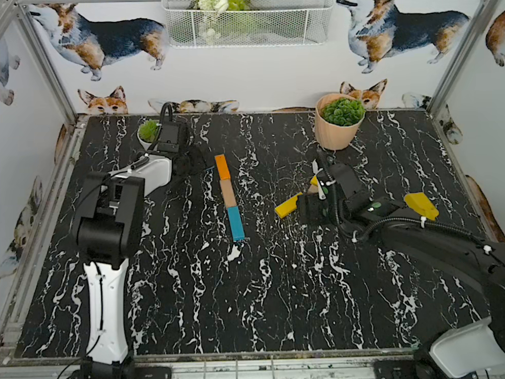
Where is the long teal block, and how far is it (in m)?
(239, 234), 0.955 m
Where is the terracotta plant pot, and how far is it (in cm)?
(338, 118), 107.6 cm
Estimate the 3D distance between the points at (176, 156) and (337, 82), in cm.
62.2
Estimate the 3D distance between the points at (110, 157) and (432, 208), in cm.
90.7
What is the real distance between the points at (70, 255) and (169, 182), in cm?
35.1
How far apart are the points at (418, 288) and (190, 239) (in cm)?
55.1
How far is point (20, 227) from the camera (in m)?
0.98
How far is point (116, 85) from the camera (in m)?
1.18
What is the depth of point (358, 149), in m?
1.15
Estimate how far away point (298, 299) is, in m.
0.86
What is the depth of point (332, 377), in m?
0.77
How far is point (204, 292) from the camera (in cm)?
87.7
